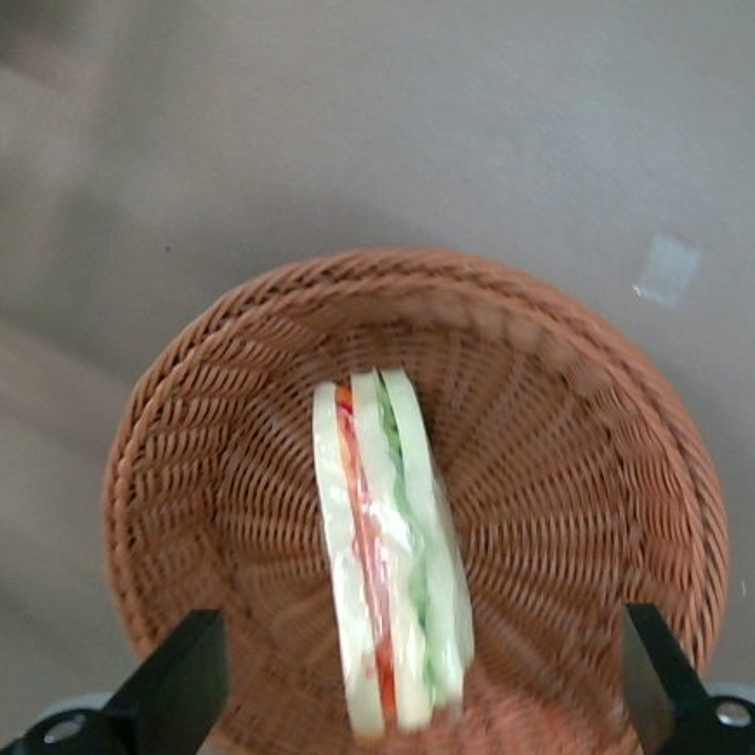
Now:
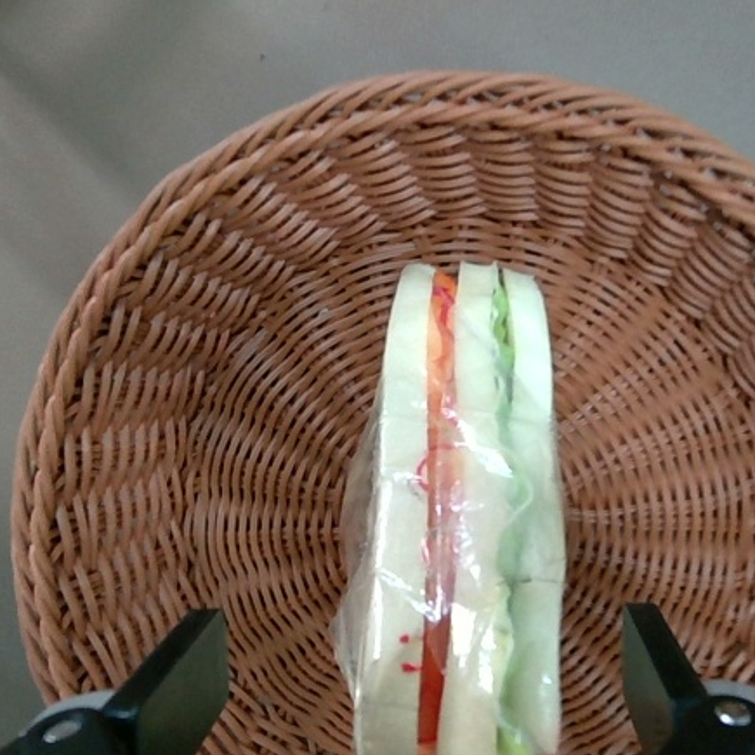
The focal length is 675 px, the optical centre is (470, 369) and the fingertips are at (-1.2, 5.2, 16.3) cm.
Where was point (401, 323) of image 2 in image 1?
[321, 438]
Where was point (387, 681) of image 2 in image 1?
[359, 684]
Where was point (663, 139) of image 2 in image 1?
[451, 271]
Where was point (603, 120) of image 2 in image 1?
[407, 270]
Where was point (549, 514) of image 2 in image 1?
[437, 552]
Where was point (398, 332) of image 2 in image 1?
[320, 445]
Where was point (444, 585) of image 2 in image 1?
[380, 615]
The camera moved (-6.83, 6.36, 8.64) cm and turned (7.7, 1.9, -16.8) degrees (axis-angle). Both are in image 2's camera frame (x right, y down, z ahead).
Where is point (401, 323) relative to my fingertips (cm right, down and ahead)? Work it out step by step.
Match in image 1: (321, 438)
Lens distortion: small
Without the rotation = (321, 438) rotated by (-7.7, -1.9, 16.8) degrees = (267, 480)
Disparity in y = 480 - 323 = 157 px
Pixels from centre = 480 - 369 = 111 px
Depth = (focal length * move down - pixels from centre * move ahead) / disparity = (675 * 6.36 - 111 * 8.64) / 157 = (4293 - 959.04) / 157 = 3333.96 / 157 = 21.2 cm
Right of the camera = (x - centre x) * depth / focal length = (401 - 470) * 21.2 / 675 = -2.2 cm
Down from the camera = (y - centre y) * depth / focal length = (323 - 369) * 21.2 / 675 = -1.4 cm
Offset = (right, down, depth) - fingertips = (-2.2, -1.4, 21.2) - (-1.2, 5.2, 16.3) = (-1.0, -6.6, 4.9) cm
Would the fingertips close on that exact spot? no
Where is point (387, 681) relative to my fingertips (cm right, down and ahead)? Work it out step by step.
Match in image 1: (359, 684)
Lens distortion: small
Without the rotation = (359, 684) rotated by (-7.7, -1.9, 16.8) degrees = (220, 750)
Disparity in x = 220 - 387 = -167 px
Pixels from centre = 220 - 470 = -250 px
Depth = (focal length * move right - pixels from centre * move ahead) / disparity = (675 * (-6.83) - (-250) * 8.64) / (-167) = (-4610.25 - (-2160)) / (-167) = -2450.25 / (-167) = 14.7 cm
Right of the camera = (x - centre x) * depth / focal length = (387 - 470) * 14.7 / 675 = -1.8 cm
Down from the camera = (y - centre y) * depth / focal length = (681 - 369) * 14.7 / 675 = 6.8 cm
Offset = (right, down, depth) - fingertips = (-1.8, 6.8, 14.7) - (-1.2, 5.2, 16.3) = (-0.6, 1.6, -1.6) cm
Would the fingertips close on that exact spot? maybe
